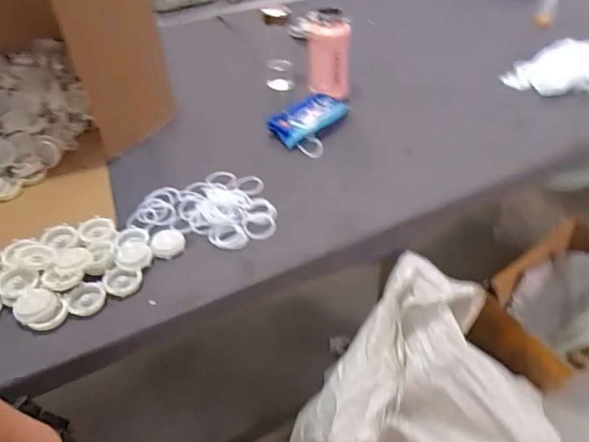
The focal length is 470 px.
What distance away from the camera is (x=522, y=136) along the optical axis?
107.2 cm

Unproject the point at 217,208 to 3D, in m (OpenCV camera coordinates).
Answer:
(-0.145, -0.024, 0.888)

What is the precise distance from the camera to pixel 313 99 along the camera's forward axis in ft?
3.84

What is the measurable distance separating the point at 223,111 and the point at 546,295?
116.2 cm

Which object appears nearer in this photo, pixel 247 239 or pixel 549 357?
pixel 247 239

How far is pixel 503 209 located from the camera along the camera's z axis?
192.4cm

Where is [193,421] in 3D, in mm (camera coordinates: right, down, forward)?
(-299, 594, 1399)

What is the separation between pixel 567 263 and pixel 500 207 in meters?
0.49

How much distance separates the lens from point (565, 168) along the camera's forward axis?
1.09 m

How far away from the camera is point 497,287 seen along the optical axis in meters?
1.36

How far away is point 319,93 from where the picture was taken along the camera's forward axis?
122.9 centimetres

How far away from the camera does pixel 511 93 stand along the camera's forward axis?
1.27m

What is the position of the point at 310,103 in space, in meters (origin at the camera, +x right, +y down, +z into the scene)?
(0.039, -0.291, 1.158)

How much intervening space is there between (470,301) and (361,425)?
321 mm

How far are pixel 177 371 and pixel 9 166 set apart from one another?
757 mm

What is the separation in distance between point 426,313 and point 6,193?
871 millimetres

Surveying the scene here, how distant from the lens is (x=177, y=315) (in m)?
0.74

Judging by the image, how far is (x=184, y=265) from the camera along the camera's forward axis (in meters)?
0.81

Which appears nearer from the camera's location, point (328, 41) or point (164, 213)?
point (164, 213)

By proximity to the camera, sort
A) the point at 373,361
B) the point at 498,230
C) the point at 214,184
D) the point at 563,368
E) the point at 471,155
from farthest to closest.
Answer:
the point at 498,230, the point at 563,368, the point at 471,155, the point at 214,184, the point at 373,361

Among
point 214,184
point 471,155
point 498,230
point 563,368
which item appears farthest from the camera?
point 498,230

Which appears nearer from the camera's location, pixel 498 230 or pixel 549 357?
pixel 549 357

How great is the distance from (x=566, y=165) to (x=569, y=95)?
0.25 metres
